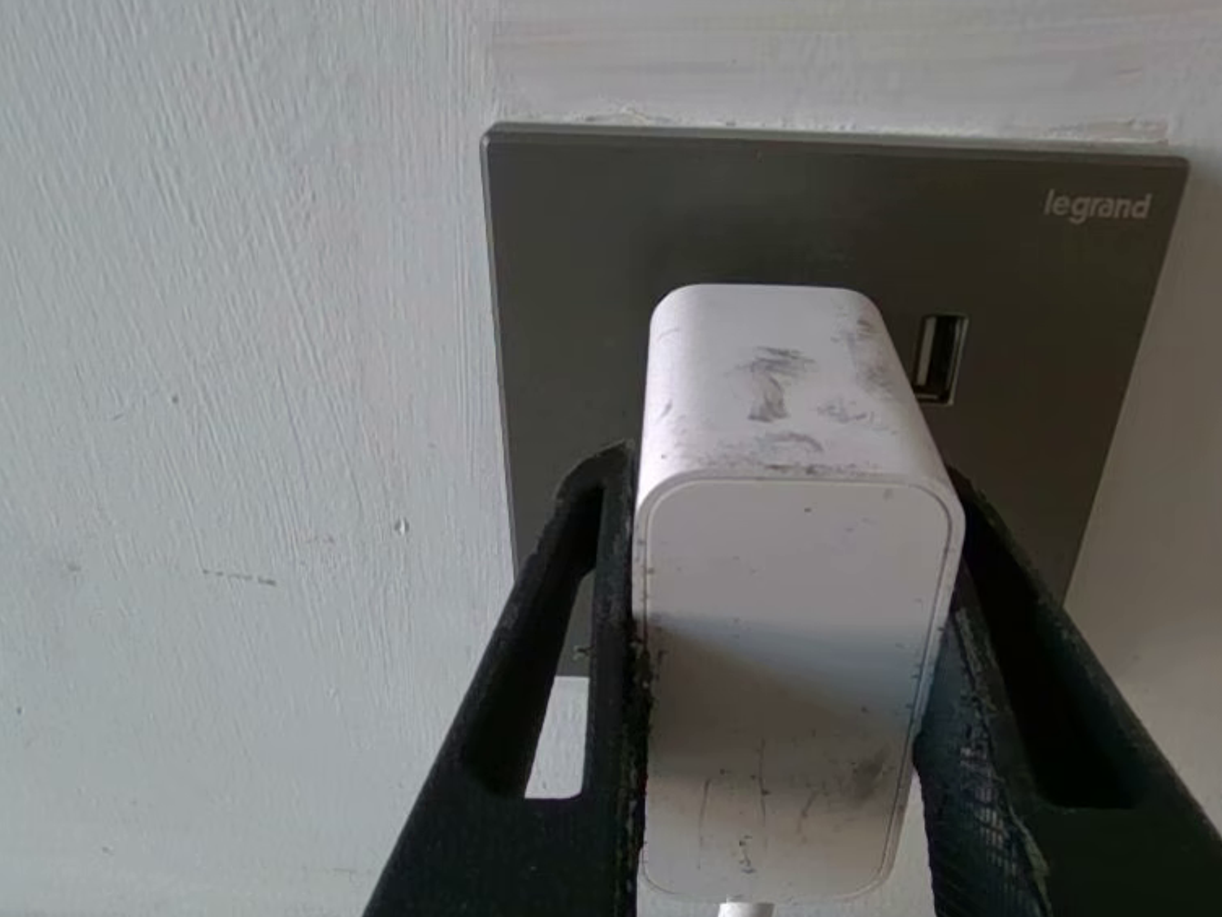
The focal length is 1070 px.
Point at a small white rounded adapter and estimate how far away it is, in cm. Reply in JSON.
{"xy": [790, 582], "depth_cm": 9.8}
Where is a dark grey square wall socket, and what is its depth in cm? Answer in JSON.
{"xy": [610, 256], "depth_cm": 14.3}
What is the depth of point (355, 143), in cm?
14.6
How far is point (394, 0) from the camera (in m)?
0.137
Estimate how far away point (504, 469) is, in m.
0.159
